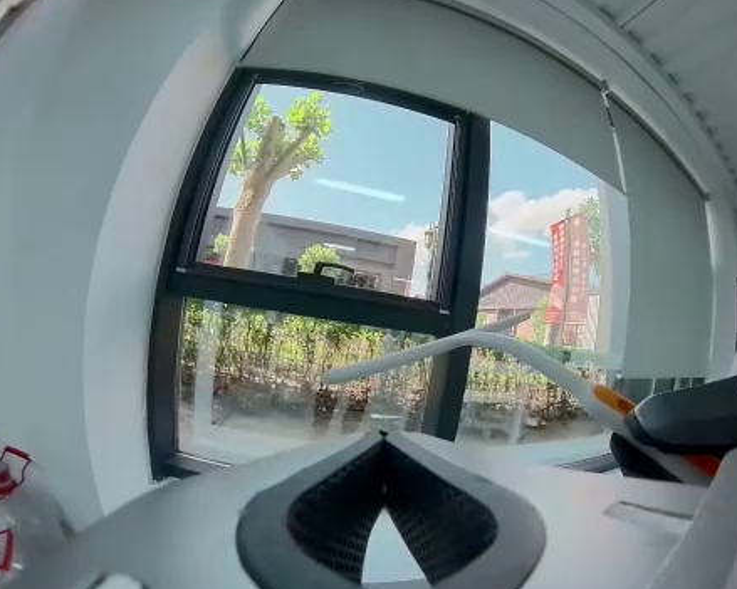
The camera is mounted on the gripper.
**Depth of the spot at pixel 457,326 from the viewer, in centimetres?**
72.2 cm.

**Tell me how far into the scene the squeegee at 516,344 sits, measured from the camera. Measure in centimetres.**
15.3 cm.

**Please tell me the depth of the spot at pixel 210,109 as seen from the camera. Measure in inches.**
25.7 in.

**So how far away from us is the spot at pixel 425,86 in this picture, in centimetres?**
72.2 cm.

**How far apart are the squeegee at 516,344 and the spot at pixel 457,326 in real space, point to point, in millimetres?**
596 mm.

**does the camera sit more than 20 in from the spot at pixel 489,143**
Yes.

